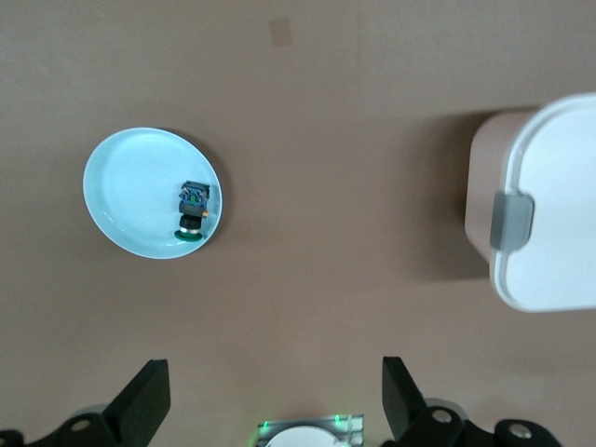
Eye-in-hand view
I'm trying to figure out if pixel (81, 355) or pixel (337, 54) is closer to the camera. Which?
pixel (337, 54)
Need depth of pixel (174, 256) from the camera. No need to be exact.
0.52 m
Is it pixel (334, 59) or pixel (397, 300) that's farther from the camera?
pixel (397, 300)
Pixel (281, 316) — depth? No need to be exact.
0.58 m
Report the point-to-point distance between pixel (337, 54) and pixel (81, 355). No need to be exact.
0.62 m
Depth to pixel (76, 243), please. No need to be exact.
0.53 m
